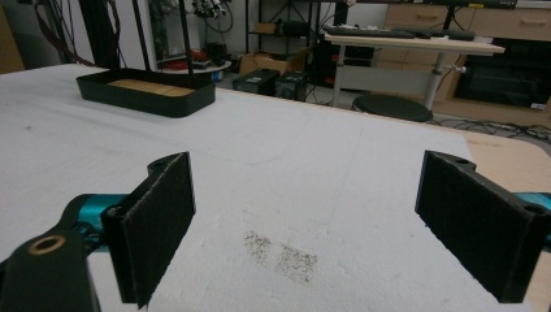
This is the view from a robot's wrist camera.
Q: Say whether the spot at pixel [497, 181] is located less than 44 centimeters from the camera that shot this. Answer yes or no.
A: Yes.
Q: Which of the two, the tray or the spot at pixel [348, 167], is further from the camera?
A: The tray.
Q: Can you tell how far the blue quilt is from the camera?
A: There isn't a blue quilt in this view.
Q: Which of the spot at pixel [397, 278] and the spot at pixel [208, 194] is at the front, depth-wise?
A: The spot at pixel [397, 278].
